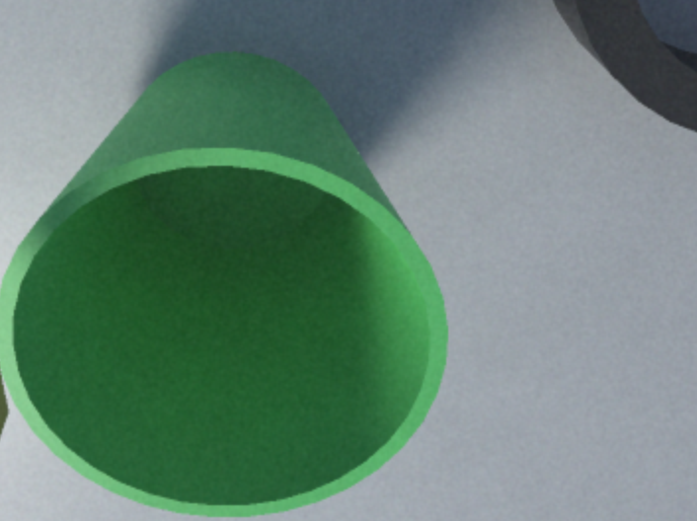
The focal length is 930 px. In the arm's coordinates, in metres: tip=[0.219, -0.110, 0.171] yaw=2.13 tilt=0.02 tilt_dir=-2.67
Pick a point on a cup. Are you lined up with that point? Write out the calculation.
Cup: at (224, 302)
Going straight down, the gripper lands at: (314, 127)
Gap right in the image ≈ -0.022 m
Gap up in the image ≈ -0.036 m
Image right, in the arm's axes = (cos(yaw), sin(yaw)) = (cos(2.13), sin(2.13)) = (-0.531, 0.848)
Image up, in the arm's axes = (-sin(yaw), cos(yaw)) = (-0.848, -0.531)
Move = gap right × image right + gap up × image up = -0.022 × (-0.531, 0.848) + (-0.036) × (-0.848, -0.531) = (0.042, 0.000) m
Target = tip + move = (0.219, -0.110) + (0.042, 0.000) = (0.261, -0.110) m
Length of the move = √(0.042² + 0.000²) = 0.042 m
Lined up (within 0.02 m)? 0.042 ≥ 0.02, so no
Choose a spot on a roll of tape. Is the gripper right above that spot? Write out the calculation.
Roll of tape: at (626, 46)
Going straight down, the gripper lands at: (314, 127)
Gap right in the image ≈ 0.062 m
Gap up in the image ≈ 0.024 m
Image right, in the arm's axes = (cos(yaw), sin(yaw)) = (cos(2.13), sin(2.13)) = (-0.531, 0.848)
Image up, in the arm's axes = (-sin(yaw), cos(yaw)) = (-0.848, -0.531)
Move = gap right × image right + gap up × image up = 0.062 × (-0.531, 0.848) + 0.024 × (-0.848, -0.531) = (-0.053, 0.040) m
Target = tip + move = (0.219, -0.110) + (-0.053, 0.040) = (0.166, -0.070) m
Length of the move = √((-0.053)² + 0.040²) = 0.066 m
Lined up (within 0.02 m)? 0.066 ≥ 0.02, so no
